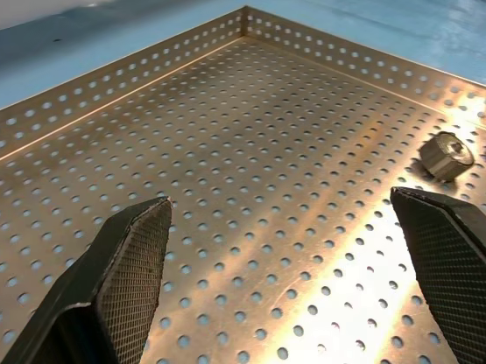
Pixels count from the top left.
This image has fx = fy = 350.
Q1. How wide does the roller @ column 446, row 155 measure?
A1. 3.9 cm

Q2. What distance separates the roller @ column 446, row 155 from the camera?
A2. 27.1 cm

